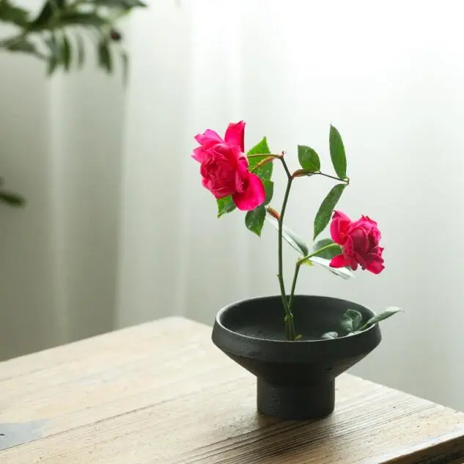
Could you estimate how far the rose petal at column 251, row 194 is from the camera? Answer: about 102.4 centimeters
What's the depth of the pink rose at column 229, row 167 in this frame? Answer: about 101.3 centimeters
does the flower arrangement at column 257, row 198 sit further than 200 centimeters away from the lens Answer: no
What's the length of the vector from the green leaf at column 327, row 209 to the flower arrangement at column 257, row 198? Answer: about 8.0 centimeters
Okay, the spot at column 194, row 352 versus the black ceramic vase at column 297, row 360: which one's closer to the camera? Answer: the black ceramic vase at column 297, row 360
